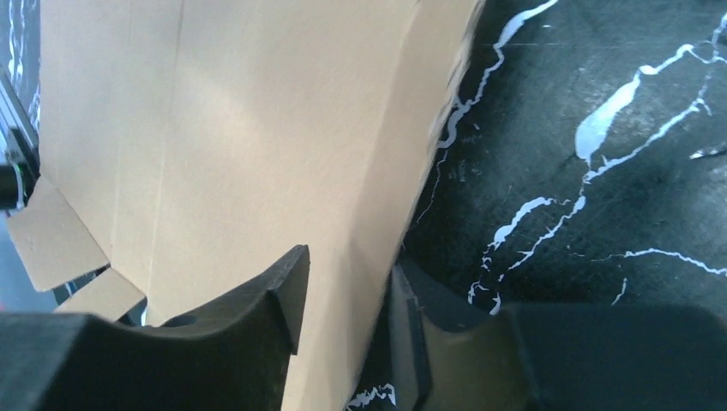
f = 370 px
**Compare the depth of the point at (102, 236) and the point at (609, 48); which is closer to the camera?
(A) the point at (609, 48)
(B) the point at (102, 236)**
(A) the point at (609, 48)

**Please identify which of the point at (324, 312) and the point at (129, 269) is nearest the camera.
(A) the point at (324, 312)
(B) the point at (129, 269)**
(A) the point at (324, 312)

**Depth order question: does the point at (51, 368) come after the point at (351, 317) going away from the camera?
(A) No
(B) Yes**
(A) No

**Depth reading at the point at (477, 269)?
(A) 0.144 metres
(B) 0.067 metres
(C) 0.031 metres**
(A) 0.144 metres

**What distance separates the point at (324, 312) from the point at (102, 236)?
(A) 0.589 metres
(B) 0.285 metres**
(B) 0.285 metres

